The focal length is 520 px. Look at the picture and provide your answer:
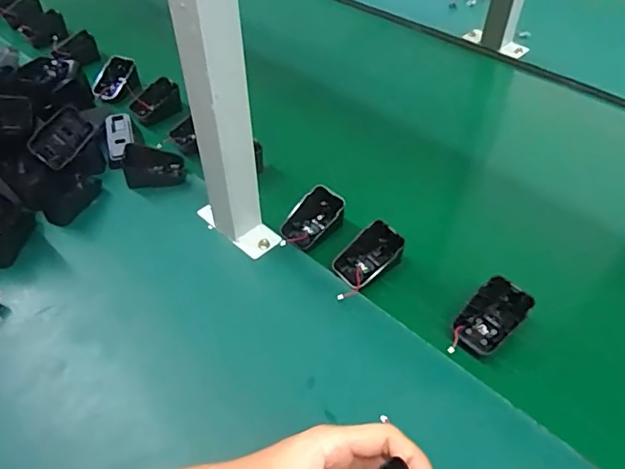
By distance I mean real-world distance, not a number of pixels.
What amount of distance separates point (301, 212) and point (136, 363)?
0.753ft

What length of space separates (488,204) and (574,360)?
0.281 meters

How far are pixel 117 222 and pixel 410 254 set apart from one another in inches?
21.01

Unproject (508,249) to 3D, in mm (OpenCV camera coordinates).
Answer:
(327, 25, 869)

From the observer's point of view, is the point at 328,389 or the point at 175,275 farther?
the point at 175,275

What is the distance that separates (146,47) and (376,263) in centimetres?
169.5

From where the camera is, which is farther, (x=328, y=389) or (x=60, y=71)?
(x=60, y=71)

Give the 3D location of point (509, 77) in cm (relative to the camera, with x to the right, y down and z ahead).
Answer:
(31.1, -24.8, 82.5)

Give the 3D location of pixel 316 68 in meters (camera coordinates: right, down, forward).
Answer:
(0.006, -0.291, 0.908)

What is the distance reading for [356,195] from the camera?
2.873 ft

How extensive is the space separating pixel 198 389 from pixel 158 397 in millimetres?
34

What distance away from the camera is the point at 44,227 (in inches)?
21.94

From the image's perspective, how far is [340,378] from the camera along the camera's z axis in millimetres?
457

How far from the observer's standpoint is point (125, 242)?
0.555 meters

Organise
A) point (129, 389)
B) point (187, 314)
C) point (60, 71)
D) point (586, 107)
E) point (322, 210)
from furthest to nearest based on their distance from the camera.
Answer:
1. point (586, 107)
2. point (60, 71)
3. point (322, 210)
4. point (187, 314)
5. point (129, 389)

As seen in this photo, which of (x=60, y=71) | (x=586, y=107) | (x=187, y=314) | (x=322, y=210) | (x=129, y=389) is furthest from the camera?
(x=586, y=107)

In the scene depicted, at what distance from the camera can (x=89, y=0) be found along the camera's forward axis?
172.1 centimetres

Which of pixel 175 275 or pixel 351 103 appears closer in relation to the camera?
pixel 175 275

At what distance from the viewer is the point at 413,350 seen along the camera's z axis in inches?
18.38

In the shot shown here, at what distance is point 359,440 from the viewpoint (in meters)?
0.318

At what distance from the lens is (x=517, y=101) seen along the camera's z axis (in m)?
0.808

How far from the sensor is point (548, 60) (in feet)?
2.787

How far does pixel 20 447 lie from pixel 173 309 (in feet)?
0.536
